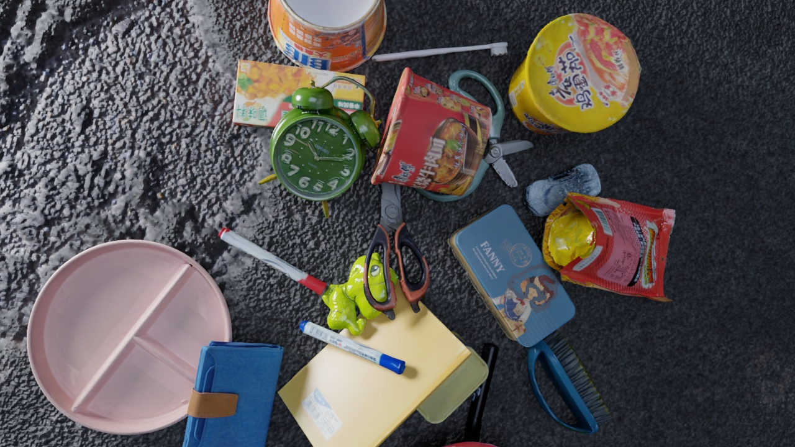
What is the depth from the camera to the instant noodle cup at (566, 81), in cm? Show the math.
Edges: (510, 79), (639, 79)
Actual span across the view ~ 16.0 cm
Apparent span = 639 - 510 = 129 px
Focal length ~ 570 px
Depth = focal length * actual span / apparent span = 570 * 16.0 / 129 = 70.7 cm
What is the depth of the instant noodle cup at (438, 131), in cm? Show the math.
Edges: (408, 67), (372, 184)
Actual span across the view ~ 14.2 cm
Apparent span = sqrt((408 - 372)**2 + (184 - 67)**2) = 122 px
Depth = focal length * actual span / apparent span = 570 * 14.2 / 122 = 66.3 cm
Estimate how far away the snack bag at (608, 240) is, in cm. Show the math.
Edges: (543, 233), (667, 255)
Actual span across the view ~ 15.8 cm
Apparent span = sqrt((667 - 543)**2 + (255 - 233)**2) = 126 px
Depth = focal length * actual span / apparent span = 570 * 15.8 / 126 = 71.5 cm
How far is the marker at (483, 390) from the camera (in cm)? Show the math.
Edges: (491, 343), (470, 441)
Actual span across the view ~ 13.0 cm
Apparent span = sqrt((491 - 470)**2 + (441 - 343)**2) = 100 px
Depth = focal length * actual span / apparent span = 570 * 13.0 / 100 = 74.1 cm
